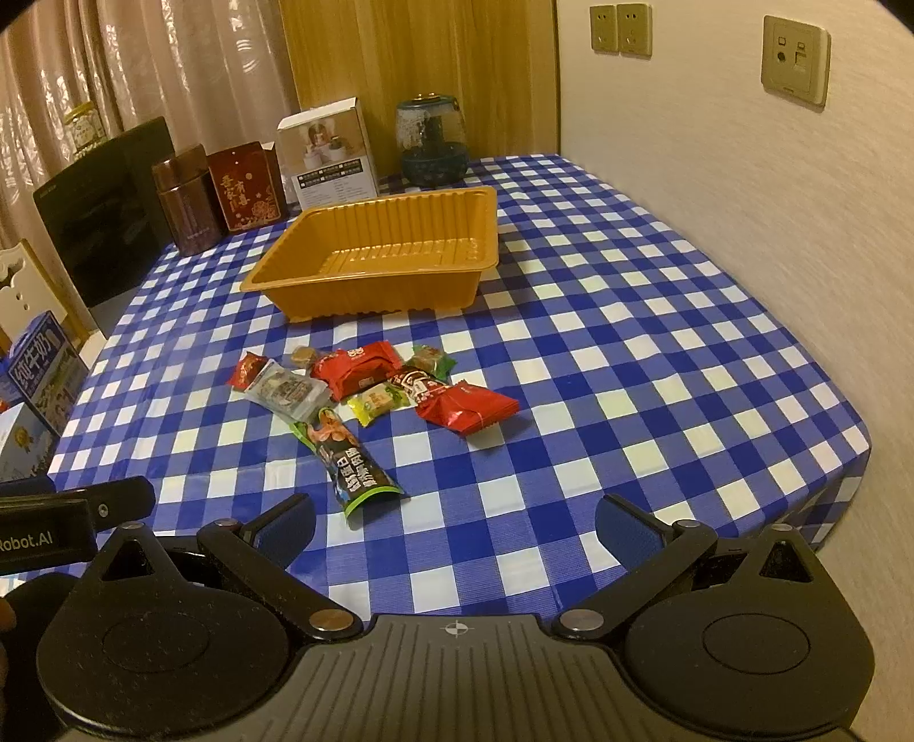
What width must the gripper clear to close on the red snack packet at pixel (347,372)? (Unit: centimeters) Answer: Somewhere near 3.6 cm.
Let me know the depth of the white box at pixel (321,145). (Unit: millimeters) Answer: Looks like 577 mm.
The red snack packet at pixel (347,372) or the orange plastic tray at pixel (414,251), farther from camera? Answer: The orange plastic tray, it's more distant.
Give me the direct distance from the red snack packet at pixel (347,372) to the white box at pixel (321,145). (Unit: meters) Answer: Approximately 0.455 m.
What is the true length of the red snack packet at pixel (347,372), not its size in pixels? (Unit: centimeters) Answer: About 6.9 cm, I think.
